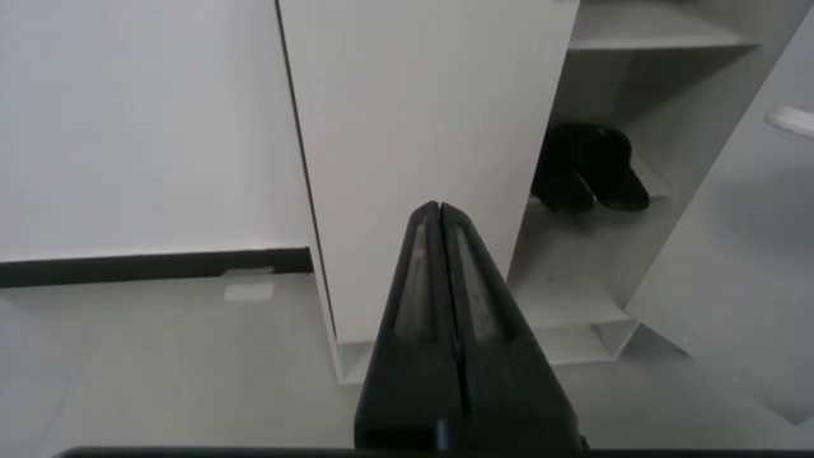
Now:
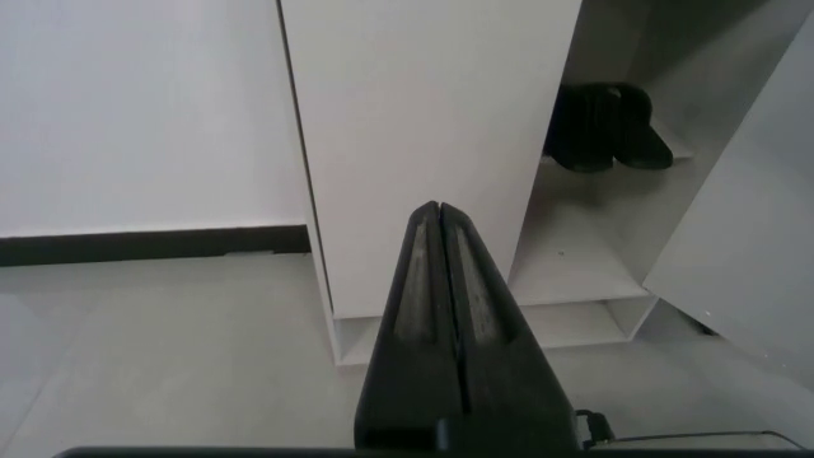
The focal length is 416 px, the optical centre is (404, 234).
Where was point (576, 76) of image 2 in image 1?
[564, 115]
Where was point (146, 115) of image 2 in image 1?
[160, 149]
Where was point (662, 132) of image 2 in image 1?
[640, 173]
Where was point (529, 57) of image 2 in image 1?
[516, 119]
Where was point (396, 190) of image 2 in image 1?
[395, 231]
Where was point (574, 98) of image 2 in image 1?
[559, 139]
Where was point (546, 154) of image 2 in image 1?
[534, 190]
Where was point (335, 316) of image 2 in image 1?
[337, 336]
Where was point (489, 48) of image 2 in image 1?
[479, 113]
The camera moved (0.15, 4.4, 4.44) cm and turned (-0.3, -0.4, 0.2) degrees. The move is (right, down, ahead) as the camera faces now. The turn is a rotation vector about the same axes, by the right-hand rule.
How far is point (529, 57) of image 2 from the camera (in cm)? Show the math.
Match in image 1: (516, 119)
Lens distortion: small
With the camera's turn undone = (516, 119) rotated by (0.3, 0.4, -0.2) degrees = (519, 116)
Parallax in y = 116 - 57 = 59 px
Pixels from centre = 116 - 234 = -118 px
Depth = (focal length * move down - pixels from centre * move ahead) / parallax = (416 * 4.4 - (-118) * 4.44) / 59 = (1830.4 - (-523.92)) / 59 = 2354.32 / 59 = 39.9 cm
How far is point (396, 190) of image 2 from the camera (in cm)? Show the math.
Match in image 1: (395, 231)
Lens distortion: small
With the camera's turn undone = (395, 231) rotated by (0.3, 0.4, -0.2) degrees = (398, 229)
Parallax in y = 229 - 190 = 39 px
Pixels from centre = 229 - 234 = -5 px
Depth = (focal length * move down - pixels from centre * move ahead) / parallax = (416 * 4.4 - (-5) * 4.44) / 39 = (1830.4 - (-22.2)) / 39 = 1852.6 / 39 = 47.5 cm
